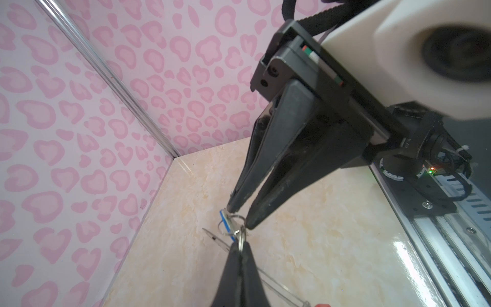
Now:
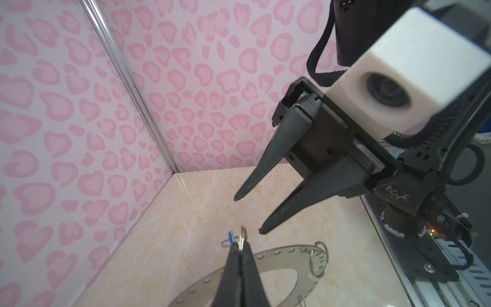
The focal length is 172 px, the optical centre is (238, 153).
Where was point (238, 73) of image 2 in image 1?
[217, 40]
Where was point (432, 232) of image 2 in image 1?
[431, 170]
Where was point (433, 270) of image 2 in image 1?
[431, 206]
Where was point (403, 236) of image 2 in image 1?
[401, 178]
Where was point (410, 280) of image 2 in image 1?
[408, 219]
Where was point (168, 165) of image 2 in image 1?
[167, 151]
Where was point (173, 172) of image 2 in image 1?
[173, 157]
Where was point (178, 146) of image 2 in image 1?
[172, 131]
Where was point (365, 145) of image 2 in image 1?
moved
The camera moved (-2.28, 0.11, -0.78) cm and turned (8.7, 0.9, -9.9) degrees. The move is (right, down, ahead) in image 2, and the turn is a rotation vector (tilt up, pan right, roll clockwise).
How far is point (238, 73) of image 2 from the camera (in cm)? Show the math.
Match in image 1: (217, 40)
Lens distortion: small, but non-square pixels can throw off triangulation
Depth by eye: about 59.5 cm
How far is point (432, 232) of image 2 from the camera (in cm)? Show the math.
Match in image 1: (431, 170)
Lens distortion: small, but non-square pixels can throw off triangulation
Depth by eye: about 34.1 cm
